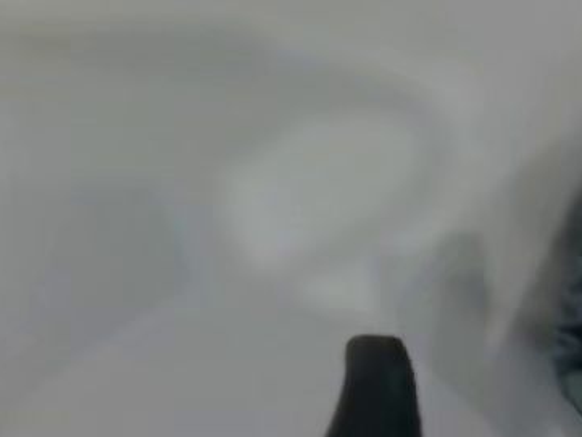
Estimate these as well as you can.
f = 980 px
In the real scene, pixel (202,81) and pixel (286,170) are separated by 1 inch, point to point.
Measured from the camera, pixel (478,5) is 9 inches away.
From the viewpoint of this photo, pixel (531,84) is 9 inches away.
